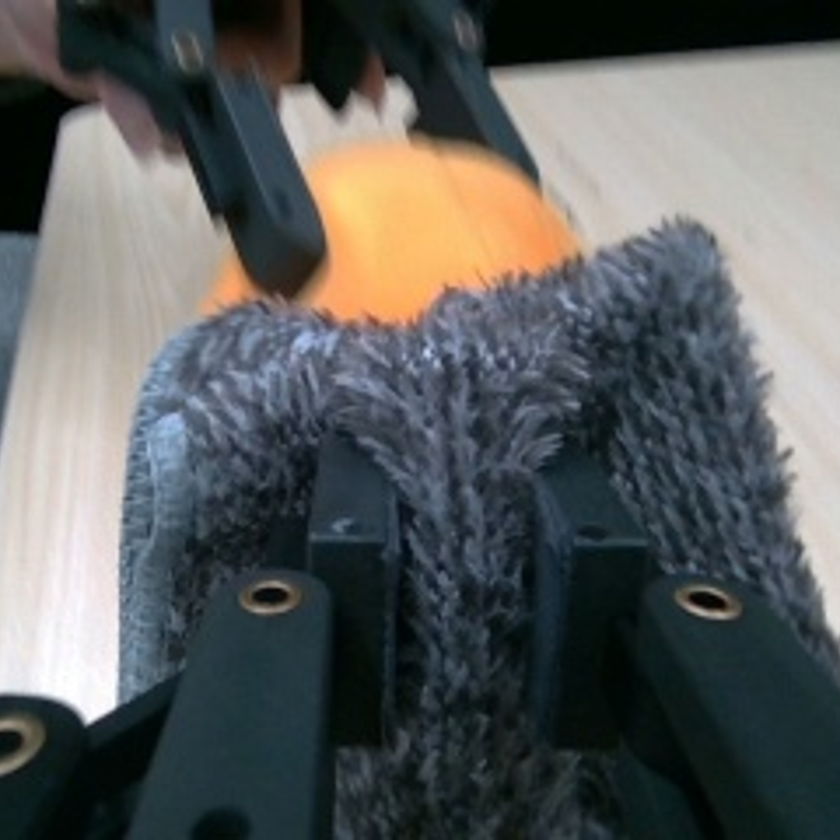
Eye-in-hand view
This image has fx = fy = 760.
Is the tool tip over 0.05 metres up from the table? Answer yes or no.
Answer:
Yes
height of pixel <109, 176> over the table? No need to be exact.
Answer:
Its height is 0.00 metres.
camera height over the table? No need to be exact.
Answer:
The camera is at 0.20 metres.
